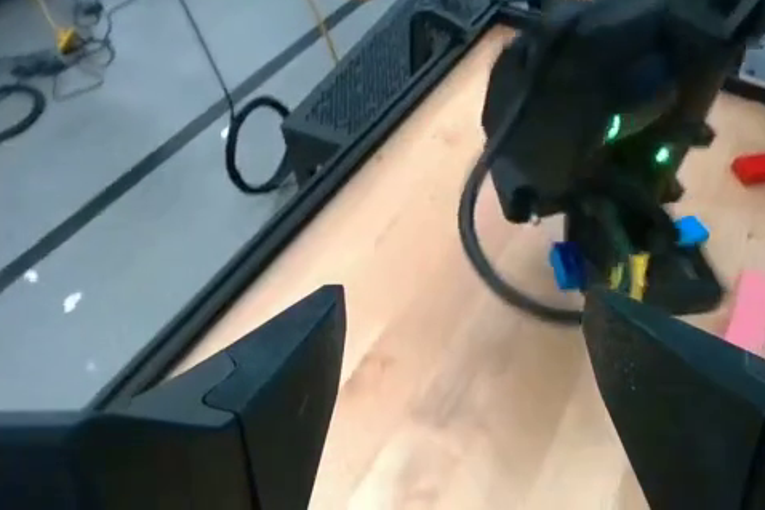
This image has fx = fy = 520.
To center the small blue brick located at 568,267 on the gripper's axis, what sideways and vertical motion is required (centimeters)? 8.8 right, 8.5 down
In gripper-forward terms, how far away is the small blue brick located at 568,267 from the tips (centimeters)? 21.3
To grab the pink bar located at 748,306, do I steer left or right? right
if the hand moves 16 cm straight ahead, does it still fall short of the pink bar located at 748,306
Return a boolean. true
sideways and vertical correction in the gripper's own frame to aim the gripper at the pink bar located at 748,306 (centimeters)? 23.7 right, 13.2 down
